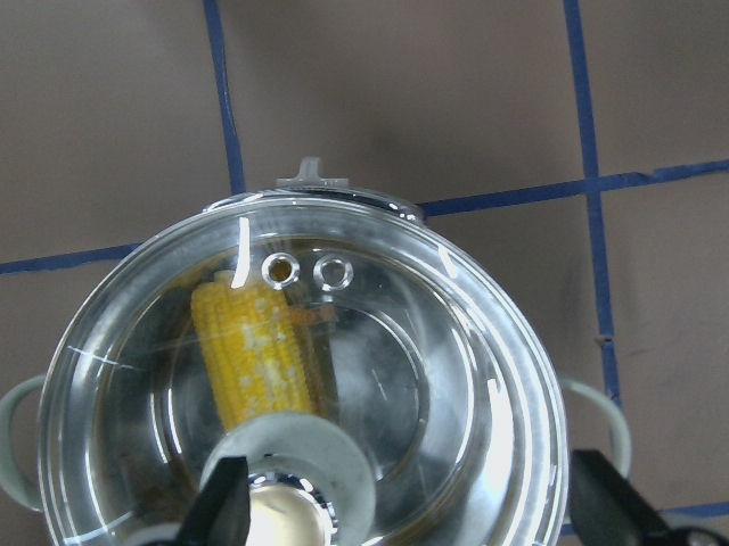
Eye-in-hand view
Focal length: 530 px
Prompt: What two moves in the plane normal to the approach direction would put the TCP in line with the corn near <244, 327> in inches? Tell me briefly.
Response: 3.0 in left and 0.6 in up, roughly.

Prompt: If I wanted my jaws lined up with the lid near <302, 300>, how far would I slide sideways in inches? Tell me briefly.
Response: Looks like 1.9 in left.

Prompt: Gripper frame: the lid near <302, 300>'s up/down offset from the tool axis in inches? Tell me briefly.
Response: Just 1.0 in up.

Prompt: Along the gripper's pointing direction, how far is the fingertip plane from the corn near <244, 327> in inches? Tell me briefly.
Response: About 4.8 in along the axis.

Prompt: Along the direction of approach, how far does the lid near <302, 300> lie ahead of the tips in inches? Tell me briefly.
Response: Estimated 5.7 in.

